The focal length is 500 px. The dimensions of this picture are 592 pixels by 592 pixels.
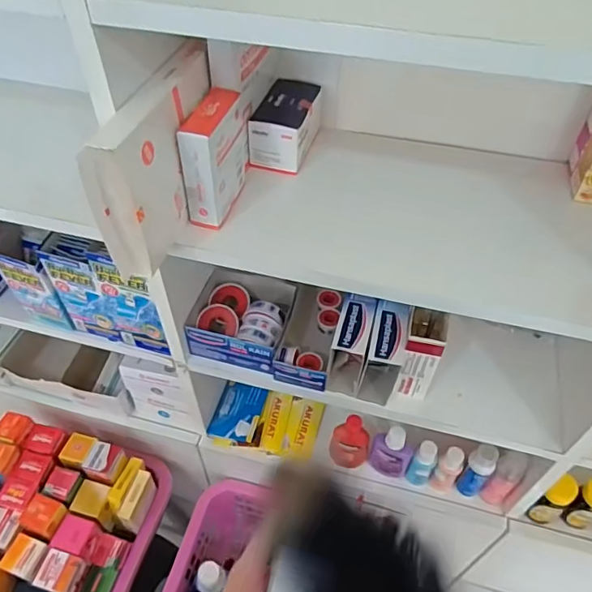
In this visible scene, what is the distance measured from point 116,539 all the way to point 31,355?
375mm

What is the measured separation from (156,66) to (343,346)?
13.25 inches

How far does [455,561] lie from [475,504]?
0.734ft

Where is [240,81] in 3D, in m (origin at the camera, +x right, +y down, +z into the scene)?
(-0.054, -0.209, 0.486)

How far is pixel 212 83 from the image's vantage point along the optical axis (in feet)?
1.581

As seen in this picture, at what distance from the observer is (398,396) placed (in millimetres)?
621

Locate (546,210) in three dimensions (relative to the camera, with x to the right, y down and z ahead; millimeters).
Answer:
(283, -97, 565)

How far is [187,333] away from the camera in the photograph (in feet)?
2.057

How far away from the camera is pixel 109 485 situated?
30.57 inches

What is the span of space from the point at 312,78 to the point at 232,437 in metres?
0.540

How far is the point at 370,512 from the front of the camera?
364 millimetres

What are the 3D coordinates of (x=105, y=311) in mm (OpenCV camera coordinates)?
(-241, 19, 631)

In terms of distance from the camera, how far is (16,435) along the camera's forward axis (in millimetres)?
796

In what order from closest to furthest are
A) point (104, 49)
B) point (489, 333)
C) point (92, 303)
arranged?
point (104, 49), point (92, 303), point (489, 333)

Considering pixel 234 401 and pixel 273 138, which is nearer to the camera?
pixel 273 138

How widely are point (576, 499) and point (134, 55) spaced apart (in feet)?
2.491

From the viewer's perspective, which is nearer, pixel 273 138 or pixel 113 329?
pixel 273 138

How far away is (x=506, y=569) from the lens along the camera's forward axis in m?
0.872

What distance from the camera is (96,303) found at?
622 millimetres

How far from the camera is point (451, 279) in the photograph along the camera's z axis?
0.596 metres

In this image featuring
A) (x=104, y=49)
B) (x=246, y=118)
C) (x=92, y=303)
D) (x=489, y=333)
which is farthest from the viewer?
(x=489, y=333)

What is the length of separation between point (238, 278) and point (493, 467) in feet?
1.430

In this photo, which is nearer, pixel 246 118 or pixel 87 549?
pixel 246 118
